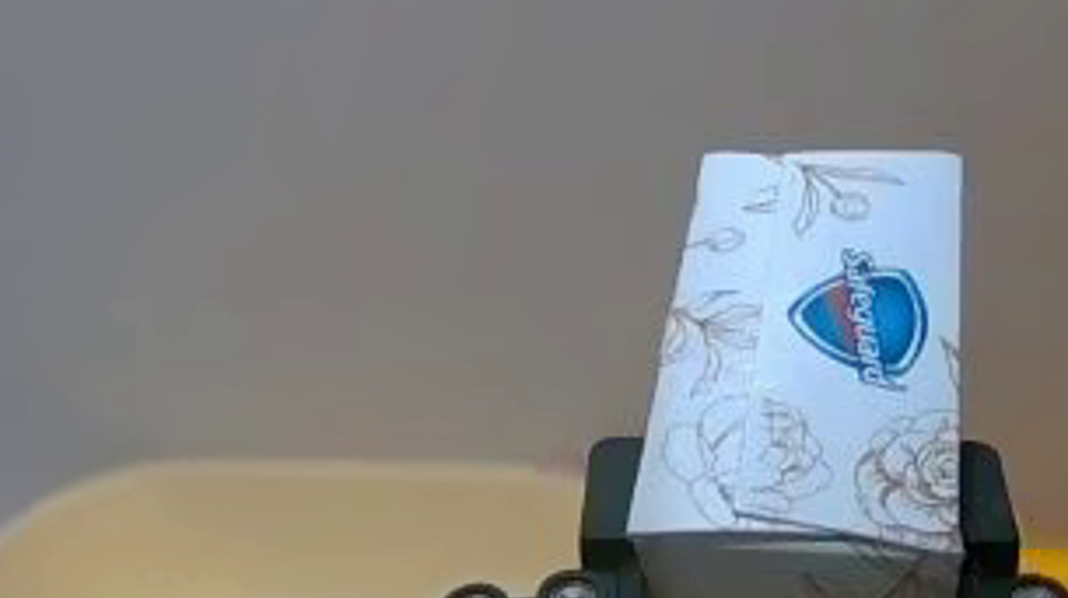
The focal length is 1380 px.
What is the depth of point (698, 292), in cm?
16.7
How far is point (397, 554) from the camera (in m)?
0.500
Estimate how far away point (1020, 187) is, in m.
0.384
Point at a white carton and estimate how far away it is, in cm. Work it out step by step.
Position in the image: (800, 456)
Edges: (646, 463), (954, 466)
Apparent size = √((954 - 646)² + (466 - 463)²) = 308 px
Physical size ≈ 3.4 cm
Depth = focal length · physical size / apparent size = 1380 · 3.4 / 308 = 15.2 cm
